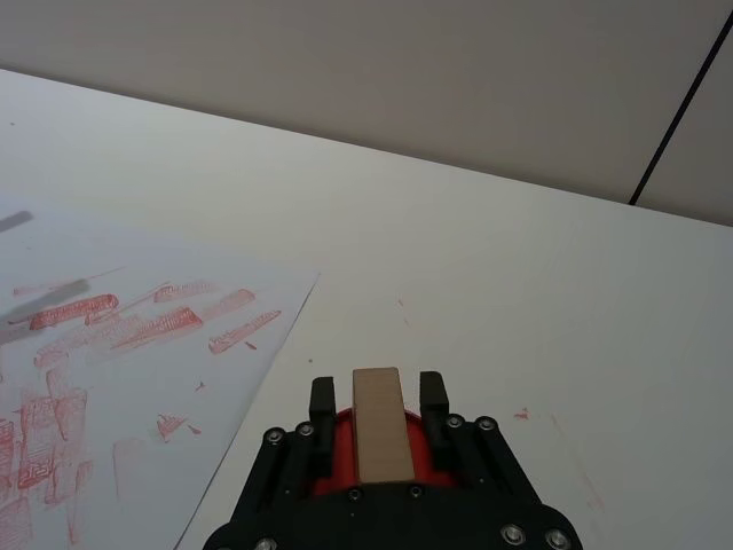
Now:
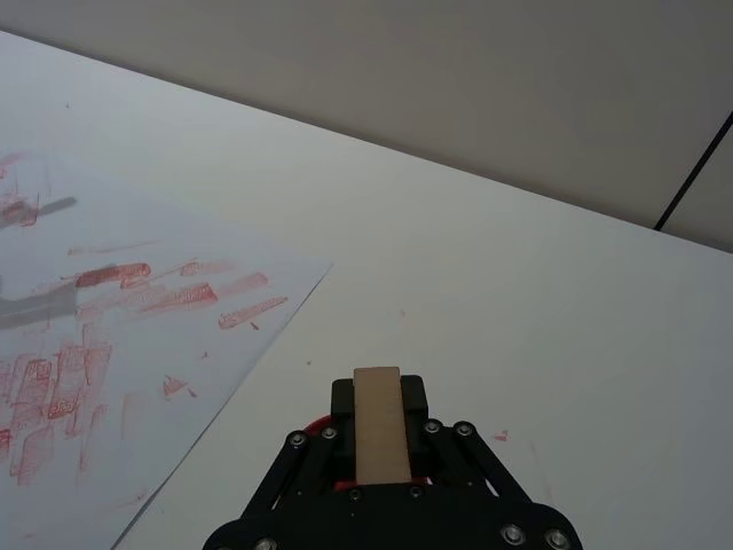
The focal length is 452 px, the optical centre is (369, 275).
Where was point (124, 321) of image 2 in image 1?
[97, 360]
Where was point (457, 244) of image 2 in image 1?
[448, 235]
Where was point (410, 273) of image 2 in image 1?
[406, 270]
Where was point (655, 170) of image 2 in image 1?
[625, 143]
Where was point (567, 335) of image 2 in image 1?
[576, 313]
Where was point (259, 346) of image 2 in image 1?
[259, 368]
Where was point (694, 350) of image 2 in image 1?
[697, 311]
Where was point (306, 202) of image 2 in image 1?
[282, 209]
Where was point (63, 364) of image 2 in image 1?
[29, 421]
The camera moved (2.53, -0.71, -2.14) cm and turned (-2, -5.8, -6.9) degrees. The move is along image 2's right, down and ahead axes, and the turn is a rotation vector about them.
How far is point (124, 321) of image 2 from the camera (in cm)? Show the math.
Match in image 1: (97, 360)
Lens distortion: small
Without the rotation = (97, 360) rotated by (2, 5.8, 6.9) degrees = (150, 311)
Disparity in x = 150 - 124 = 26 px
Pixels from centre = 150 - 369 = -219 px
Depth = (focal length * move right - pixels from centre * move ahead) / disparity = (452 * 2.53 - (-219) * (-2.14)) / 26 = (1143.56 - 468.66) / 26 = 674.9 / 26 = 26.0 cm
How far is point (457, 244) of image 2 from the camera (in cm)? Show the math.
Match in image 1: (448, 235)
Lens distortion: small
Without the rotation = (448, 235) rotated by (2, 5.8, 6.9) degrees = (502, 231)
Disparity in x = 502 - 457 = 45 px
Pixels from centre = 502 - 369 = 133 px
Depth = (focal length * move right - pixels from centre * move ahead) / disparity = (452 * 2.53 - 133 * (-2.14)) / 45 = (1143.56 - (-284.62)) / 45 = 1428.18 / 45 = 31.7 cm
